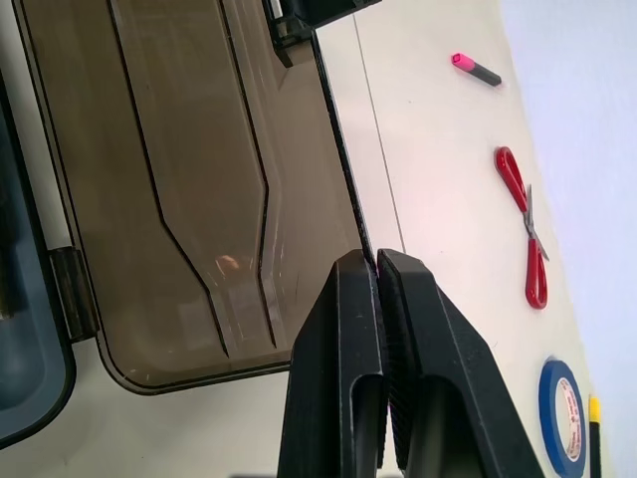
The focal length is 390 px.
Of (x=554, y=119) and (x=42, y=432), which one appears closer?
(x=42, y=432)

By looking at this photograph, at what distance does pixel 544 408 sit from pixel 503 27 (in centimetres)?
51.4

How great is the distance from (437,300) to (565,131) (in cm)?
57.4

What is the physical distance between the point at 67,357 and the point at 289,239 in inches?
3.02

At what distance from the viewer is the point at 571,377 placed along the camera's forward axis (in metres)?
0.420

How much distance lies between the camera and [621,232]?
49.9 cm

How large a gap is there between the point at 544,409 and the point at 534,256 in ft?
0.511

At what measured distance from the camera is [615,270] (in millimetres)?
501

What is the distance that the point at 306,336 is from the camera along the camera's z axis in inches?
2.69

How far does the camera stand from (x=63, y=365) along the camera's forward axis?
11.8cm

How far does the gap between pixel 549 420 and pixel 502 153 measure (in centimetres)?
26.8

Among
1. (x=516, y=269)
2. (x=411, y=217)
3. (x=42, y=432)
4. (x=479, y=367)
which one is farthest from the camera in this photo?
(x=516, y=269)

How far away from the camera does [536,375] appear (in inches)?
15.33

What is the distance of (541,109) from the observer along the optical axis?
53.5 centimetres

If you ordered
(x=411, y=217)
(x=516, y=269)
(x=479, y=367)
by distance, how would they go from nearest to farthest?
(x=479, y=367)
(x=411, y=217)
(x=516, y=269)

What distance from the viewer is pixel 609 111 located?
1.646 feet

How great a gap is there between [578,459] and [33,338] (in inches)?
18.96

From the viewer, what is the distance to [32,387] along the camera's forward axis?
0.373ft

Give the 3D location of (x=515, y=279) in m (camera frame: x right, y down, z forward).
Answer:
(0.205, 0.041, 0.400)

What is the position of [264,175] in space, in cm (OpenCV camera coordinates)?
(-1.5, -2.0, 12.3)

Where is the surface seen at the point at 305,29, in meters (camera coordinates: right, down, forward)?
(-0.003, -0.066, 0.122)

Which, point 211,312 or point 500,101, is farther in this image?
point 500,101

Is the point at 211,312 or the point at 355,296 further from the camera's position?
the point at 211,312
